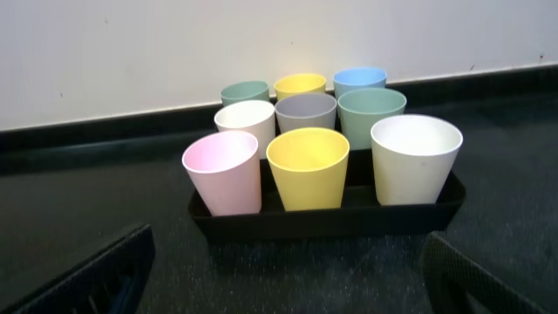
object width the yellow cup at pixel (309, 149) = 2.6 inches
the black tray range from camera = 10.3 inches
